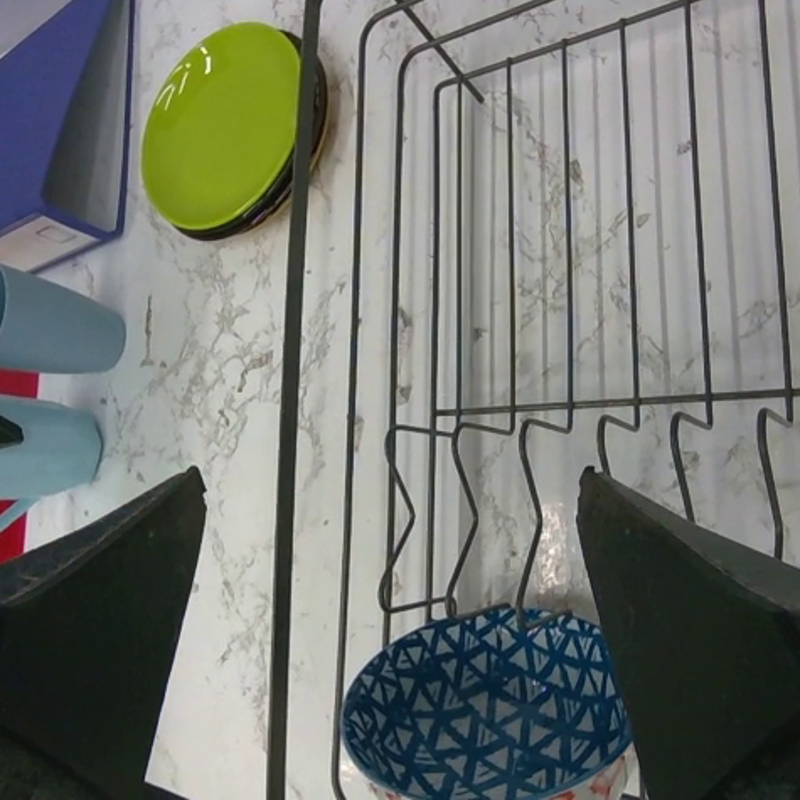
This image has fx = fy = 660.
camera frame (x forward, y left, z up): where is the light blue cup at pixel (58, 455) relative to the fingertip point, in cm?
35.5, 26.0, -2.4

